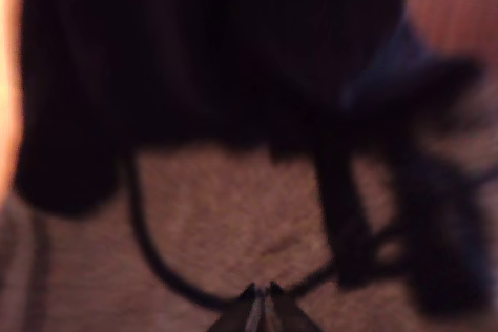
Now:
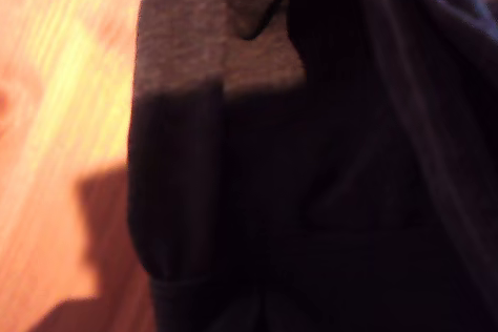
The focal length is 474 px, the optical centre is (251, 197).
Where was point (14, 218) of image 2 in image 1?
out of view
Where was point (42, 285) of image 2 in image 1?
out of view
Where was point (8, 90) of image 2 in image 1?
out of view
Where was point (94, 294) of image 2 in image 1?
out of view
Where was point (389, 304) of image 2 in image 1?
out of view
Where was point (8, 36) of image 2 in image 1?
out of view
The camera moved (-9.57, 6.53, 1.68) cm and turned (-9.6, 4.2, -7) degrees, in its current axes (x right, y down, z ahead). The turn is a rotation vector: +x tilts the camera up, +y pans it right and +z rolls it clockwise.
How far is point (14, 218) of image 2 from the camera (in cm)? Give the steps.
Match in image 1: out of view, so can't triangulate
Depth: about 14.6 cm
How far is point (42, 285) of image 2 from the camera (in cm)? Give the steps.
Match in image 1: out of view, so can't triangulate
Depth: about 14.5 cm
